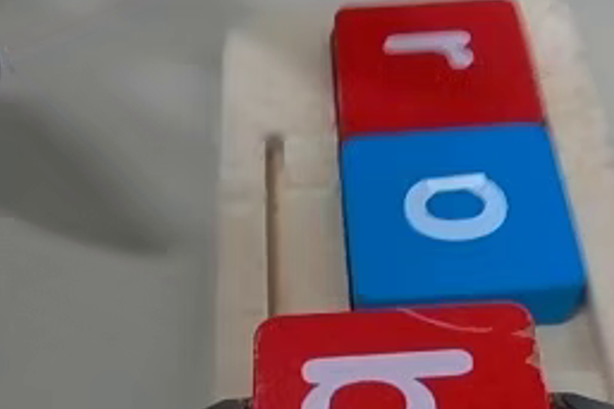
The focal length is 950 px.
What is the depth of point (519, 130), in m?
0.139
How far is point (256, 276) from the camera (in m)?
0.133
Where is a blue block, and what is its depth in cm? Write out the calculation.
Position in the image: (455, 214)
Endpoints: (347, 234), (571, 221)
Span in pixels = √((571 − 347)² + (234 − 221)²) = 224 px
Actual span ≈ 3.1 cm
Distance from the camera = focal length × actual span / span in pixels = 950 × 3.1 / 224 = 13.1 cm
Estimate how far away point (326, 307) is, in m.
0.130
